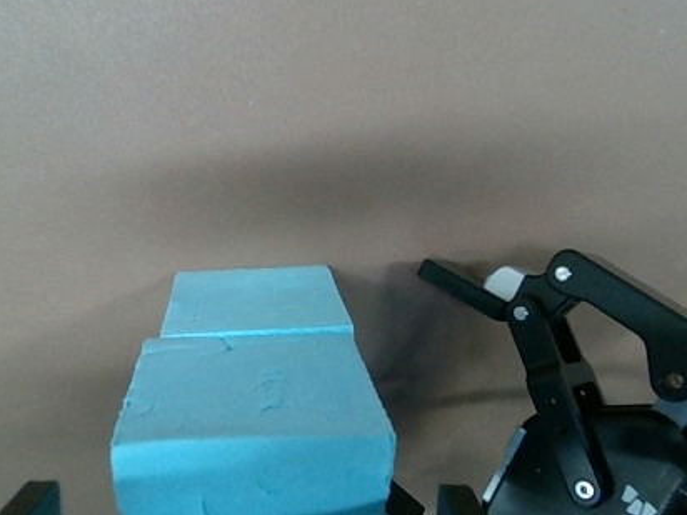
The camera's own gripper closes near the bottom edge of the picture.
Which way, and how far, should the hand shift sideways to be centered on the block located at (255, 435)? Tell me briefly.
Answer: About 0.3 centimetres right, I think.
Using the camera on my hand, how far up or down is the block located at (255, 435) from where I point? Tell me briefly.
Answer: Nudge it 2.8 centimetres up.
